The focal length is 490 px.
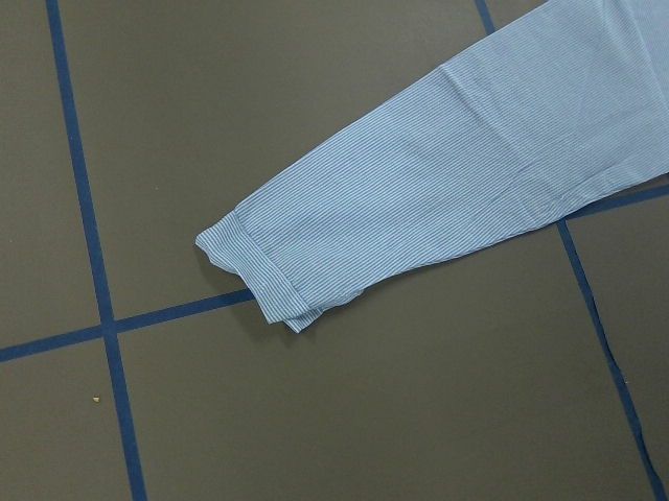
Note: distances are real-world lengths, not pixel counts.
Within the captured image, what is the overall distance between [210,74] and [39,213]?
0.612ft

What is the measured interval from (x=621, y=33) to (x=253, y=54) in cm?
38.2

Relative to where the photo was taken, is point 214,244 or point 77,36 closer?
point 214,244

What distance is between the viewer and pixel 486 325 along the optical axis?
418 mm

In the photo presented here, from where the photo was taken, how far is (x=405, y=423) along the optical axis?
0.391 meters

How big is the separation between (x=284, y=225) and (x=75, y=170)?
0.588 ft

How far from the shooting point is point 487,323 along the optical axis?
1.372 feet

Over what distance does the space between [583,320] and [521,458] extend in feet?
0.433

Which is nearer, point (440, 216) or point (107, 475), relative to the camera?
point (107, 475)

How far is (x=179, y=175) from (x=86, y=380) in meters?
0.178

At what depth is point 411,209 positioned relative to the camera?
1.407ft

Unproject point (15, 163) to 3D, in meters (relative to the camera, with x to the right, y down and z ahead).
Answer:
(-0.263, -0.074, 0.399)

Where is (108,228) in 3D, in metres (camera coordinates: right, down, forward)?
(-0.185, -0.021, 0.397)

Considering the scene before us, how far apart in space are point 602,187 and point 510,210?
99mm

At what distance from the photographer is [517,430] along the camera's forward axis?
401 mm

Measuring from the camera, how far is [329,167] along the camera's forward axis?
42.9 cm

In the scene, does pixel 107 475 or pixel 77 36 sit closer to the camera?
pixel 107 475

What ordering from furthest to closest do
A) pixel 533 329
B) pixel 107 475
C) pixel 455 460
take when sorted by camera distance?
1. pixel 533 329
2. pixel 455 460
3. pixel 107 475

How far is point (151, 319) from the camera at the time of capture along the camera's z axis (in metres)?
0.385

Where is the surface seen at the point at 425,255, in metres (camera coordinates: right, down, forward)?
(0.079, 0.002, 0.421)

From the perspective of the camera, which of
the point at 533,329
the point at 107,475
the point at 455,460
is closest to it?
the point at 107,475

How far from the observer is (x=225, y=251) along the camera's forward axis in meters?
0.395

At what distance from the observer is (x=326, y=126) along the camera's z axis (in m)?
0.441
